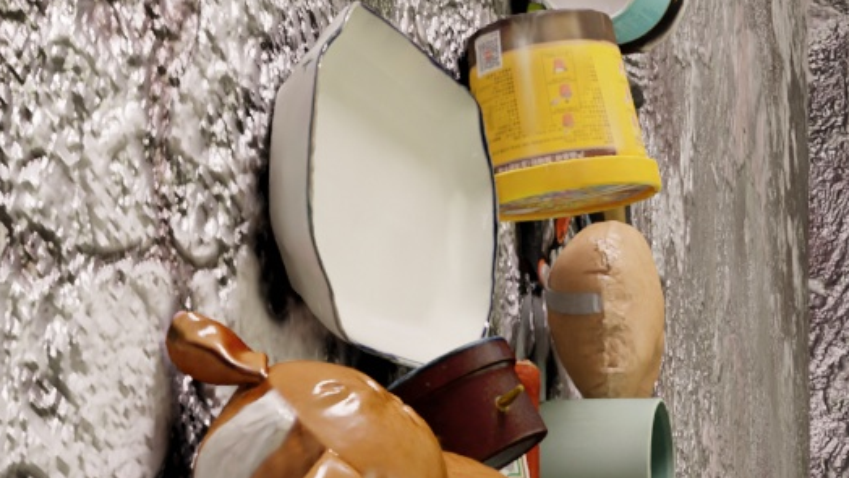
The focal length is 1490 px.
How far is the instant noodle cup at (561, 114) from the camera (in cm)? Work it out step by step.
Edge pixels: (530, 12), (585, 215)
True size ≈ 13.0 cm
Size in the image = sqrt((585 - 530)^2 + (215 - 12)^2) = 210 px
Distance from the camera = focal length * true size / size in the image = 1490 * 13.0 / 210 = 92.2 cm
